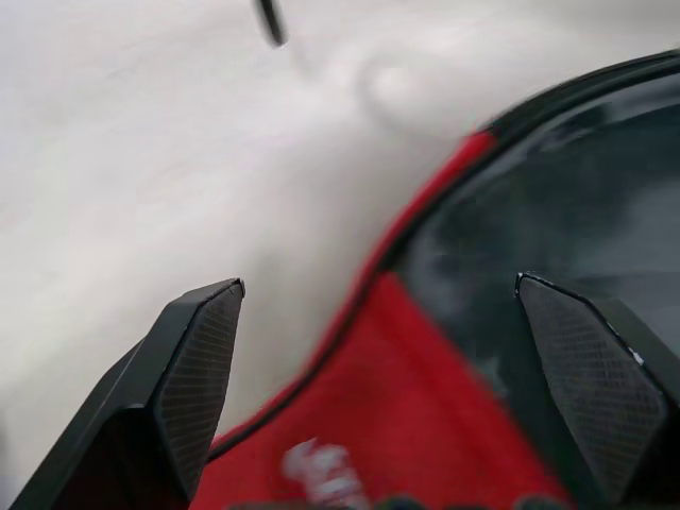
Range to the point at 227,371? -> About 8.9 centimetres.
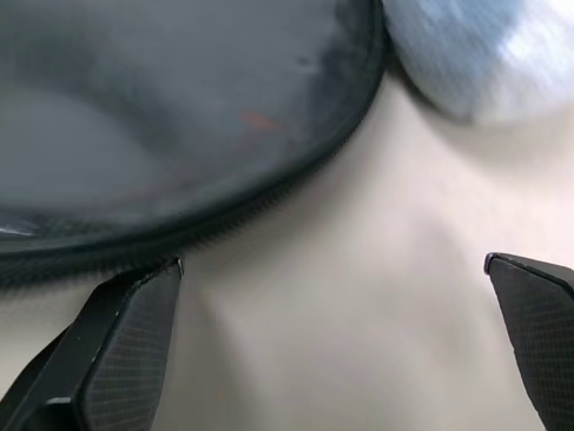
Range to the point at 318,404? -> About 11.3 centimetres.
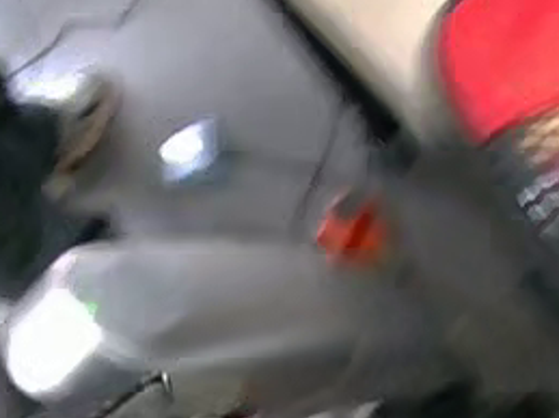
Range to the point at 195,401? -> About 42.1 centimetres.
